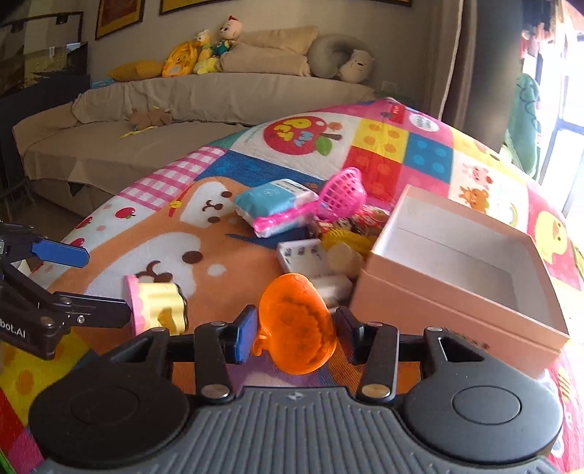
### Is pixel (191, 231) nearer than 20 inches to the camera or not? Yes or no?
yes

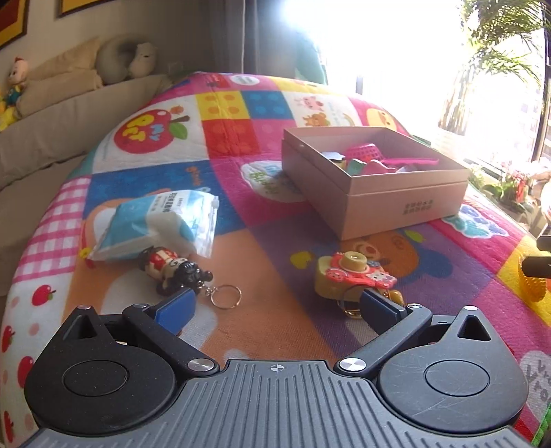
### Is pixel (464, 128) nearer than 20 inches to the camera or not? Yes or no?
no

